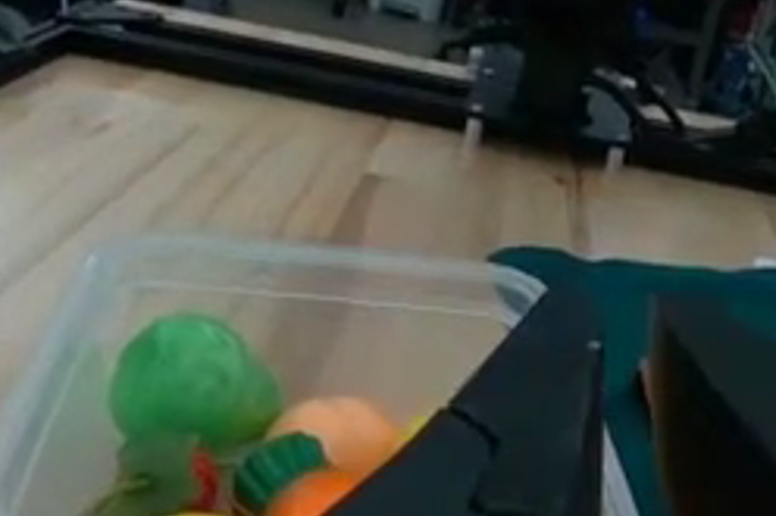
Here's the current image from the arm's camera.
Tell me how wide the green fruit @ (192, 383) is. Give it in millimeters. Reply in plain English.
The span of the green fruit @ (192, 383) from edge to edge is 56 millimeters.
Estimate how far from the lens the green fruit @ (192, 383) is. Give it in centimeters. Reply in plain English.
The distance between the lens and the green fruit @ (192, 383) is 33.9 centimeters.
